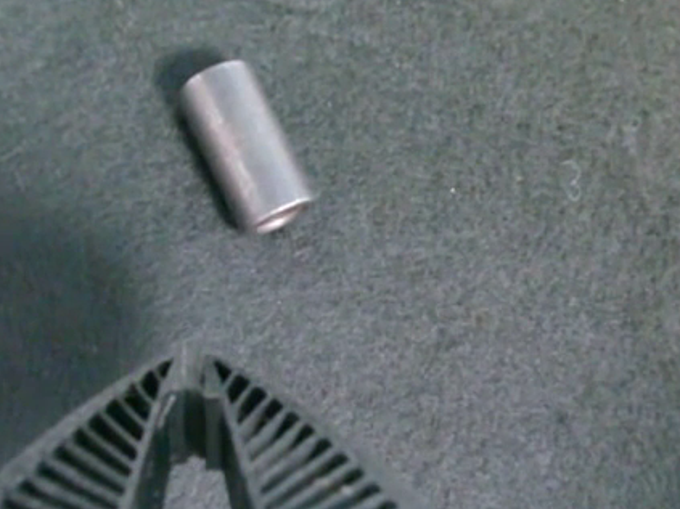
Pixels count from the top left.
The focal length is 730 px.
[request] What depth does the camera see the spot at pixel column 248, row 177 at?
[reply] 0.141 m
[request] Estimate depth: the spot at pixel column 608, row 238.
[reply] 0.174 m
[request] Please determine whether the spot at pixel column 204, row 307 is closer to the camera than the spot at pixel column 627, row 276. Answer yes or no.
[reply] Yes
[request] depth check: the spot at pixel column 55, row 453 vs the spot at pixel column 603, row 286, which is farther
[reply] The spot at pixel column 603, row 286
